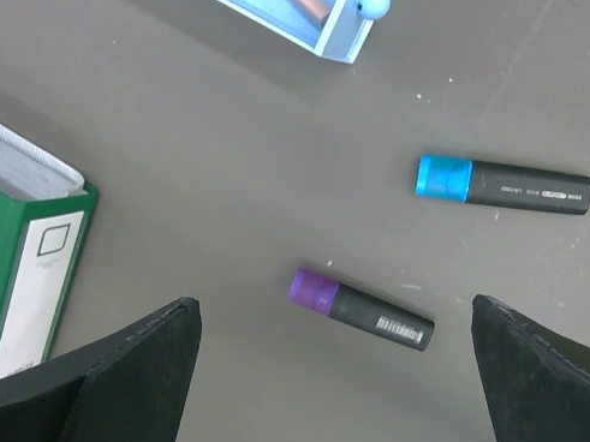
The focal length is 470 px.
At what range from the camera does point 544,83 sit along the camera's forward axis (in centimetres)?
27.7

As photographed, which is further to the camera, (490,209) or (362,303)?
(362,303)

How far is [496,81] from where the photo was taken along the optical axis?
285 mm

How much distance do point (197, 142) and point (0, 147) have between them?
6.34 inches

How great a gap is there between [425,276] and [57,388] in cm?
27.5

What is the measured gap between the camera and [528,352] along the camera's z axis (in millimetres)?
100

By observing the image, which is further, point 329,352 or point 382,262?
point 329,352

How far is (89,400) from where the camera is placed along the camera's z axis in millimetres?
86

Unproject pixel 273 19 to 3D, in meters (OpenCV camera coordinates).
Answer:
(-0.013, -0.131, 0.315)

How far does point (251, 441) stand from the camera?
0.393m

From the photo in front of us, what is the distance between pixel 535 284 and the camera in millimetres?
300

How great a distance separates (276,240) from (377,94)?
0.126 m

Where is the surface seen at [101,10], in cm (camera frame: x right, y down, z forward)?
(-13.9, -15.2, 35.7)

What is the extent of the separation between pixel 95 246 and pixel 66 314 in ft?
0.247

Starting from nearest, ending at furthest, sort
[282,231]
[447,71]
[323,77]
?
1. [447,71]
2. [323,77]
3. [282,231]

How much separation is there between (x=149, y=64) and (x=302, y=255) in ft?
0.581

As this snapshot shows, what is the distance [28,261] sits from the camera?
0.348 meters

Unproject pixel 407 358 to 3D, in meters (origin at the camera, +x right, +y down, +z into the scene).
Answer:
(0.084, 0.102, 0.337)

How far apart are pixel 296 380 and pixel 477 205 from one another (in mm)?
193

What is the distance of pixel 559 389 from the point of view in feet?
0.278

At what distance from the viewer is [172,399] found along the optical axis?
0.413ft

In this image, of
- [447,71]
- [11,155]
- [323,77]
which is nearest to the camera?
[447,71]

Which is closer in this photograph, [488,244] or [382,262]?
[488,244]
